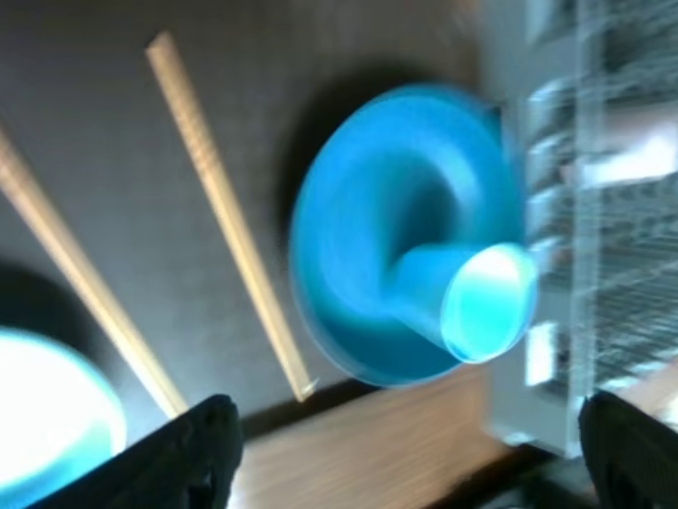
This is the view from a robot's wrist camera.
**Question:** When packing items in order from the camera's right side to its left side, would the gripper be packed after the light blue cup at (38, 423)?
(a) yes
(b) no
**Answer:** (b) no

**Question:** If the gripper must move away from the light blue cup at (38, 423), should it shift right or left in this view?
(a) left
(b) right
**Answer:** (b) right

